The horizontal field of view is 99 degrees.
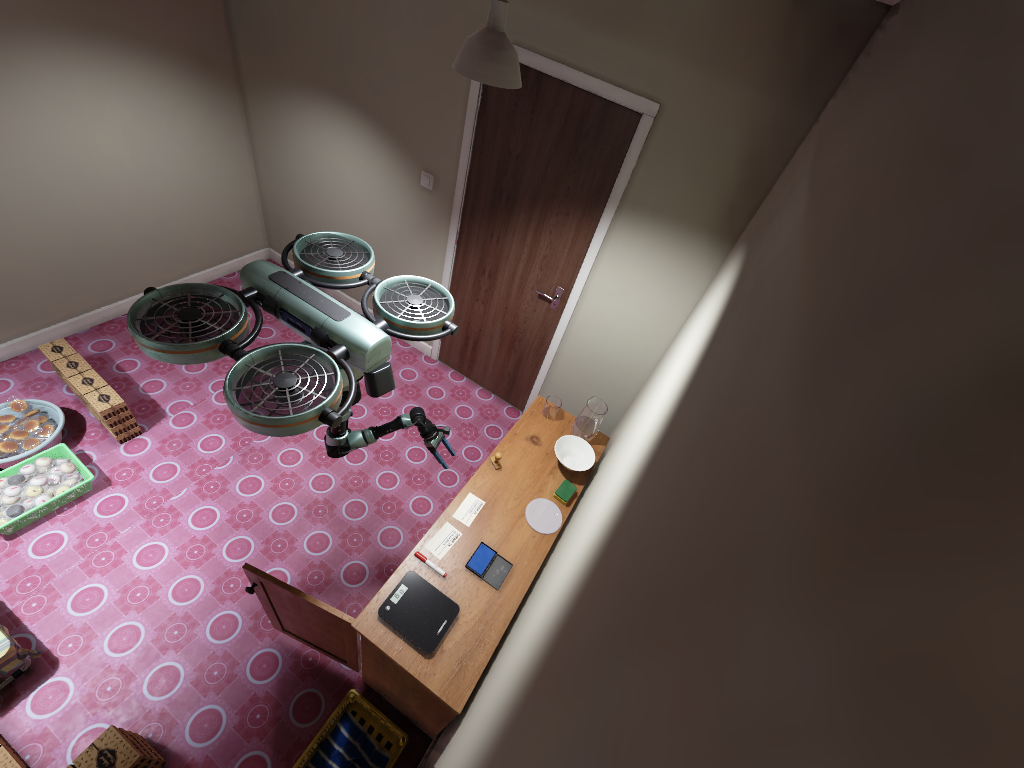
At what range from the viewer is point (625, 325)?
2.396 metres

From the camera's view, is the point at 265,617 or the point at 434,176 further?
the point at 434,176

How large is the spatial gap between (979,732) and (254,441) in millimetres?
2954

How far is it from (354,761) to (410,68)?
3.146m

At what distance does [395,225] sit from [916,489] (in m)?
3.027

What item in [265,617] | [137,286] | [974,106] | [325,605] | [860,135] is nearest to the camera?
[974,106]

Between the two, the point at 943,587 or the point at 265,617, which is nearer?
the point at 943,587

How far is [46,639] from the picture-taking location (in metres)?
1.756

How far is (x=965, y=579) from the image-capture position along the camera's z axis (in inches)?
4.99

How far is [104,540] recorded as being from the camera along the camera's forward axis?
203.7 cm

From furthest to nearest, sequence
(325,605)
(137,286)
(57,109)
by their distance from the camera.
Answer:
(137,286) > (57,109) > (325,605)

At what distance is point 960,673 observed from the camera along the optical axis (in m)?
0.114

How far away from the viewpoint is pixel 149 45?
7.772ft

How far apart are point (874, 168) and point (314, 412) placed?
102.3 cm

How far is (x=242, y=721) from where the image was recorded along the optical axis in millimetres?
1729

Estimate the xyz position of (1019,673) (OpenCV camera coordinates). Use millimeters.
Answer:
(120, 68, 102)

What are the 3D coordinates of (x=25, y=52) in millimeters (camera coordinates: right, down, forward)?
(-2257, -1538, 2012)

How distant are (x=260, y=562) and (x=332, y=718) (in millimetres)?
816

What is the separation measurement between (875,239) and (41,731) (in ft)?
8.984

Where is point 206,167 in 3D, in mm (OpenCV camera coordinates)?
(-2070, -1467, 2938)

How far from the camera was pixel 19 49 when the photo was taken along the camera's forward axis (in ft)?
6.536

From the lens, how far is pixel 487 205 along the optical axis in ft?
7.949

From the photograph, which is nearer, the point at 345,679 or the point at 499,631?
the point at 499,631
